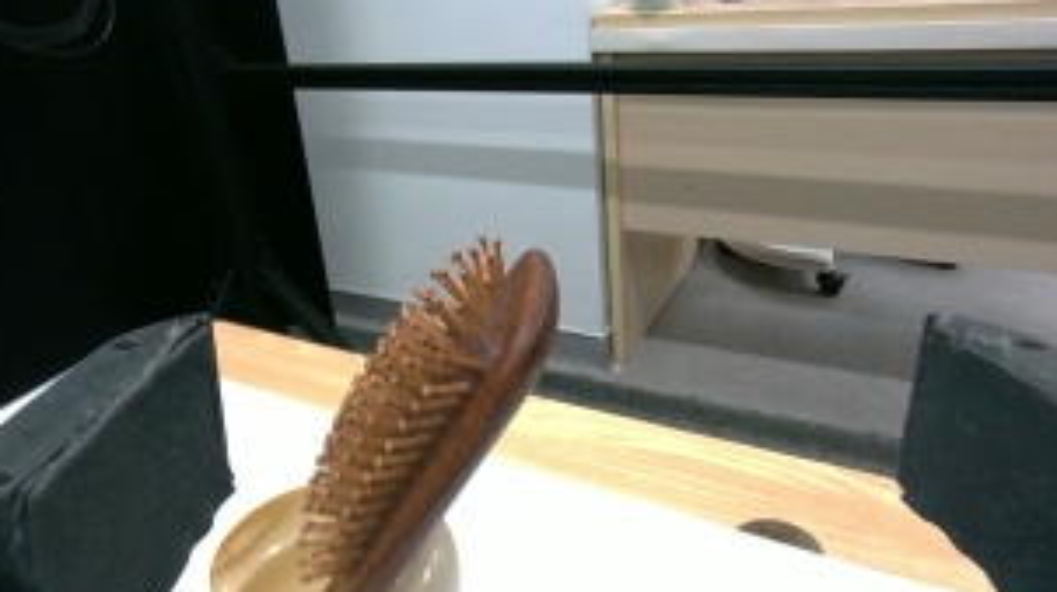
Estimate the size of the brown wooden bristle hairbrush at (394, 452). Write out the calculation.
Real span ~ 12.7 cm
Opposite edges: (305, 579), (537, 249)
Span in the image = sqrt((537 - 305)**2 + (579 - 249)**2) = 403 px
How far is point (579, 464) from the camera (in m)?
0.485
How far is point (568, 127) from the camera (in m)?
1.459
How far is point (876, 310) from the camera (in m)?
1.757
